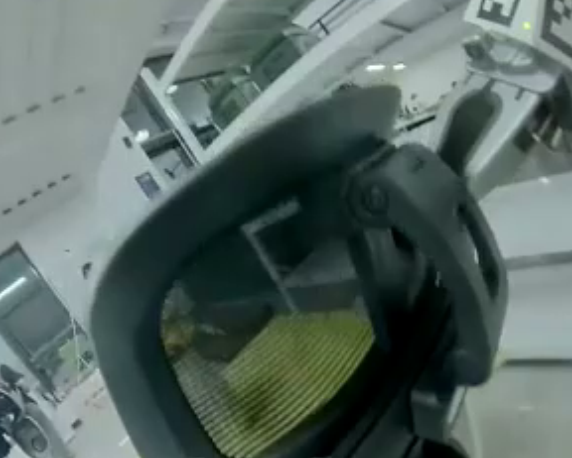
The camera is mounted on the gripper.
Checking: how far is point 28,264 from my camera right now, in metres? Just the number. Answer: 3.365
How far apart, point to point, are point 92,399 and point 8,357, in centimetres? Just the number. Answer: 136.4
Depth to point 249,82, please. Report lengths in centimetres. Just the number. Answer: 139.0
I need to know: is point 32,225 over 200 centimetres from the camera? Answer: yes
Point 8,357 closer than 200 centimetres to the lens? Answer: no
